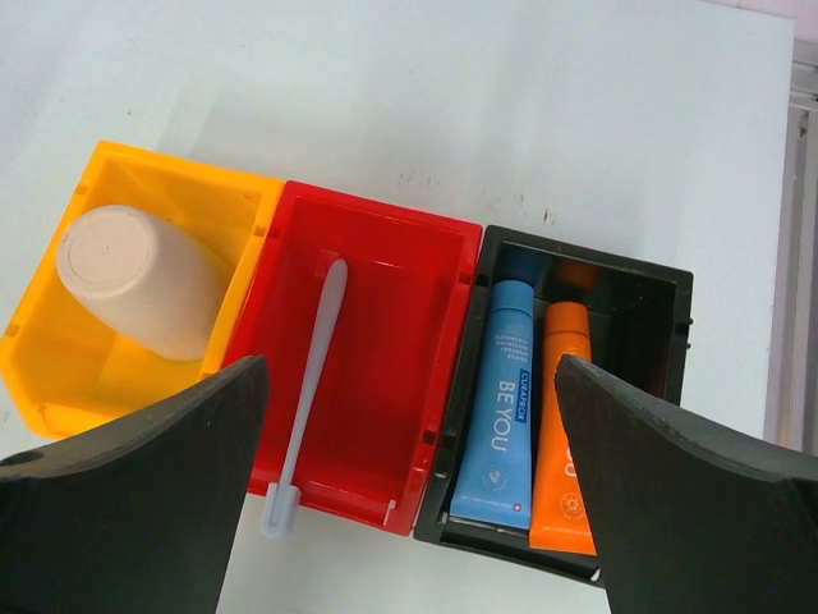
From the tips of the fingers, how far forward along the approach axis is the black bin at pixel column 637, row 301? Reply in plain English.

Moving straight along its axis, the tool tip reaches the level of the black bin at pixel column 637, row 301 after 0.12 m.

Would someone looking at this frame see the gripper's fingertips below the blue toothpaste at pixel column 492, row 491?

No.

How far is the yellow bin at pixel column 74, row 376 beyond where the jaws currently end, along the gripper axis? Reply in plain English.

The forward offset of the yellow bin at pixel column 74, row 376 from the gripper's fingertips along the gripper's axis is 0.08 m.

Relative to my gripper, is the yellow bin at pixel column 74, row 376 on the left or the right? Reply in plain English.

Compared with the jaws, the yellow bin at pixel column 74, row 376 is off to the left.

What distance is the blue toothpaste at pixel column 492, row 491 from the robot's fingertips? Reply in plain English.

Measured at the fingertips, my distance to the blue toothpaste is 0.16 m.

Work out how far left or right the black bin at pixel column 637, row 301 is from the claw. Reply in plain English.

The lateral shift required before the jaws line up with the black bin at pixel column 637, row 301 is 0.14 m right.

